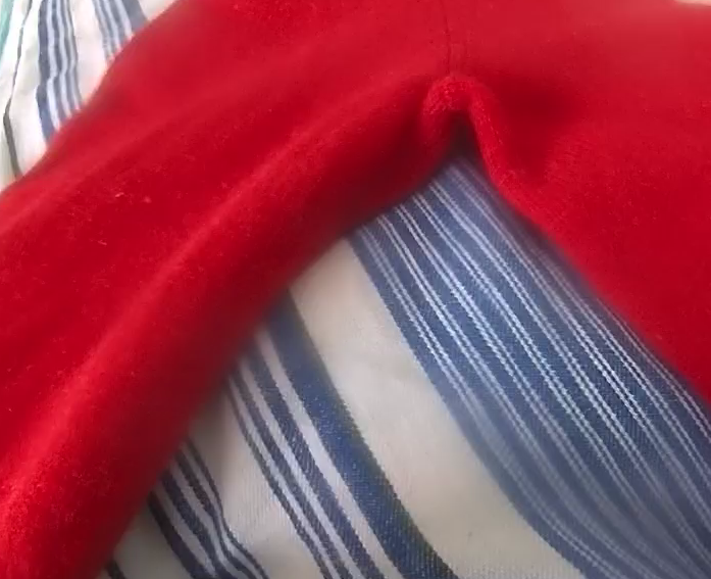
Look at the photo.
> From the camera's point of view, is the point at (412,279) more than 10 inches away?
No
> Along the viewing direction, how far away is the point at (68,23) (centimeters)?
24.3 centimeters
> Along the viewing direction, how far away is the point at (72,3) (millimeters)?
263 millimeters
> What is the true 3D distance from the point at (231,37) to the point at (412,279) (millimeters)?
112 millimeters
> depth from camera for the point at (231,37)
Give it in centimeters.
17.9 centimeters
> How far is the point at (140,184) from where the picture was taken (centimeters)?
13.9 centimeters
